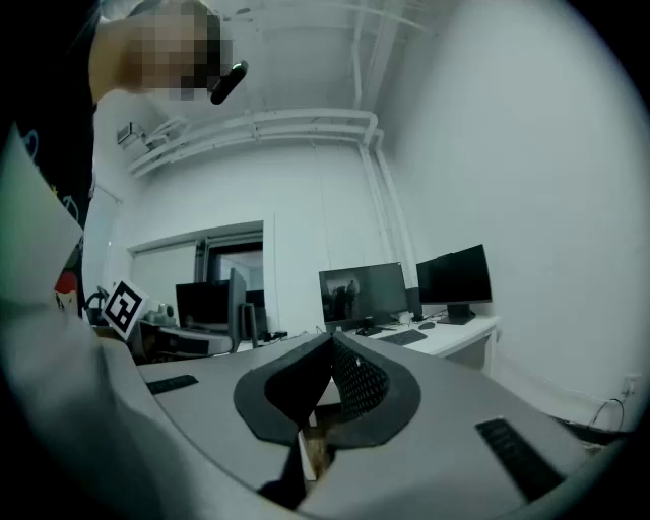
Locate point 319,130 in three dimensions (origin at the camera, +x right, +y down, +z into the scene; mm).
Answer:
(-136, -1414, 1409)

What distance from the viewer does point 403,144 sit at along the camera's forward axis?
1.44 meters

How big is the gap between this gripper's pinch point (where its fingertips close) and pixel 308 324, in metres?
1.17

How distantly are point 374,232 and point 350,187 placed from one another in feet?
1.78

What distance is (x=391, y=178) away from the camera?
59.23 inches

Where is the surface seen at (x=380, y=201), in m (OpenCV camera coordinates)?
(0.474, -0.552, 1.411)

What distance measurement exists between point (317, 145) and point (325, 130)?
245 millimetres

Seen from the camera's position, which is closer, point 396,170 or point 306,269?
point 306,269

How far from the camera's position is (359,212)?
1449 mm

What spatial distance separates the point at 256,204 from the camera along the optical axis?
4.486ft

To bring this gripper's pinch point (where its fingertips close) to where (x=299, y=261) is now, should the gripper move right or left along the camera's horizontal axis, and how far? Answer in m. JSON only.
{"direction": "left", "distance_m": 0.268}

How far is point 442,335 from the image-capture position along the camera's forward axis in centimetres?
65.1

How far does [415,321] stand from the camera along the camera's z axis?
1.02m

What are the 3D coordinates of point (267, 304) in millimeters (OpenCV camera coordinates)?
(-513, 369, 1150)

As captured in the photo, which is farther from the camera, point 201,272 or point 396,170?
point 396,170

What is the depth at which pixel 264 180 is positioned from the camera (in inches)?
56.85

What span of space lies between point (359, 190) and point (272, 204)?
2.903 feet

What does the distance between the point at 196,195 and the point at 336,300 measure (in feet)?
6.18

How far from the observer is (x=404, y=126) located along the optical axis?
52.83 inches

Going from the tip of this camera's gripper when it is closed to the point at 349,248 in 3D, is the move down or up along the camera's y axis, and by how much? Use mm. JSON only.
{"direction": "up", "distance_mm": 141}

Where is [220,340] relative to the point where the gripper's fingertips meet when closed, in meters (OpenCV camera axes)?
(-0.132, 0.050, 0.048)

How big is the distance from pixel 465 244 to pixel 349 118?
1.85m

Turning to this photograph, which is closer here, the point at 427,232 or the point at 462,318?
the point at 462,318

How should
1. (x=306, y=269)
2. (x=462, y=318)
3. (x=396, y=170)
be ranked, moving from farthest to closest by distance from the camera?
(x=396, y=170) → (x=306, y=269) → (x=462, y=318)

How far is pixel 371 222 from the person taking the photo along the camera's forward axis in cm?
143.5

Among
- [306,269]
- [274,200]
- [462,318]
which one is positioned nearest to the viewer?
[462,318]

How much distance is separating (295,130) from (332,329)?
6.505 ft
